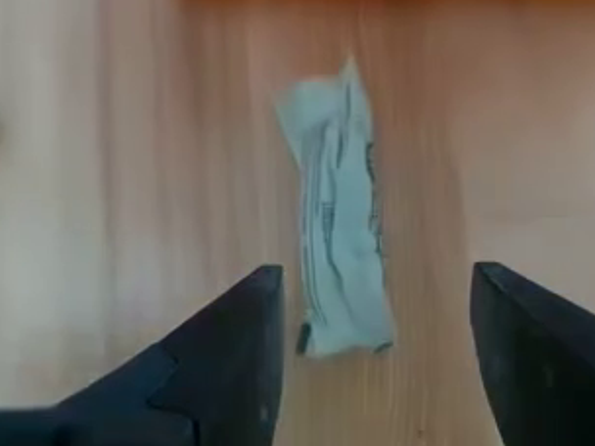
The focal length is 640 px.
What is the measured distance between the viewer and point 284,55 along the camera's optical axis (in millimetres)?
141

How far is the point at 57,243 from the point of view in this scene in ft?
0.450

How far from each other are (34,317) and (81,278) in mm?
12

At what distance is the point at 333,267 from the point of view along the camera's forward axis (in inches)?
4.91

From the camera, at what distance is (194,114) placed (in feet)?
0.460

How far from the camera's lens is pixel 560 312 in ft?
0.274

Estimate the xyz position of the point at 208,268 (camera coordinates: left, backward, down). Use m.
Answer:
(0.019, -0.136, 0.009)

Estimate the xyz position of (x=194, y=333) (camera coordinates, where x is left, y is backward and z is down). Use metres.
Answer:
(0.012, -0.079, 0.013)

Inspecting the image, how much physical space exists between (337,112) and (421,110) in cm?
2.3

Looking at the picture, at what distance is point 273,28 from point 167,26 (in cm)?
2.4

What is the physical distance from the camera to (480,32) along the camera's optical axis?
0.462ft

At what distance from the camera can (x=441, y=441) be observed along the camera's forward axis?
0.425 ft

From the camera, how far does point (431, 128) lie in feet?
0.454

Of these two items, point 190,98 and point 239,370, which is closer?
point 239,370

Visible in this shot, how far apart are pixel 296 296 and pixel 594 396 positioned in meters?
0.074

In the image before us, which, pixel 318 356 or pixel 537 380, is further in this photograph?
pixel 318 356

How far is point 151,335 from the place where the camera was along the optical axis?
134 millimetres

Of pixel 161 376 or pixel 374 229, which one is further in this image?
pixel 374 229

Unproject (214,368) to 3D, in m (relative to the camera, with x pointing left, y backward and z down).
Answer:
(0.009, -0.070, 0.016)

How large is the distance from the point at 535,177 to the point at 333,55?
0.052 metres

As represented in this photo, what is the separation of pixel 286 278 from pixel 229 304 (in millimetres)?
46
